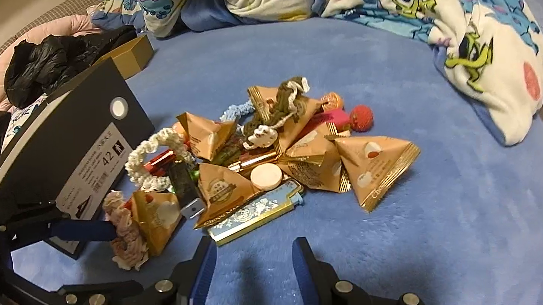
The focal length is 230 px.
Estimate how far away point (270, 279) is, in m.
0.14
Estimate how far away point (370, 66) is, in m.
0.27
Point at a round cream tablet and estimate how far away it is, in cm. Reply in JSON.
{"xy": [266, 178], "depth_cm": 17.8}
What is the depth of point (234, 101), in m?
0.29
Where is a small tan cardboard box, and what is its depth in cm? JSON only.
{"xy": [133, 53], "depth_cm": 50.5}
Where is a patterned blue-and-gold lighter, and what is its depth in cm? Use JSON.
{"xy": [257, 214], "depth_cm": 16.6}
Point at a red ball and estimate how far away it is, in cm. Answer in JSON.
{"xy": [362, 117], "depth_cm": 19.0}
